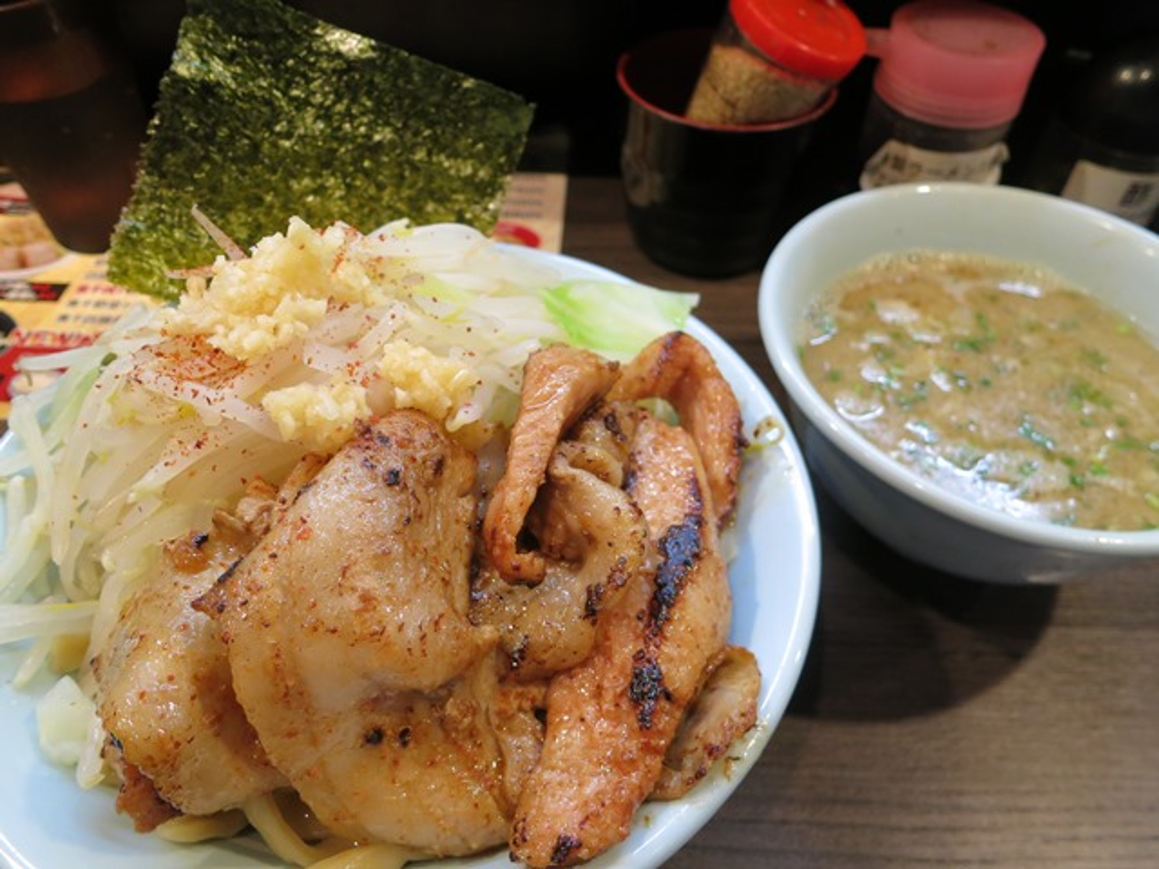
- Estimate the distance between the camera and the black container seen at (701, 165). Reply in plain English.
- The depth is 35.8cm.
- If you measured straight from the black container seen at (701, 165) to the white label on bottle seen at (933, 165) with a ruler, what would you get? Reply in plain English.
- 8.3cm or so.
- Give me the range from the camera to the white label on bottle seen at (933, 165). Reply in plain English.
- The camera is 36.9cm from the white label on bottle seen at (933, 165).
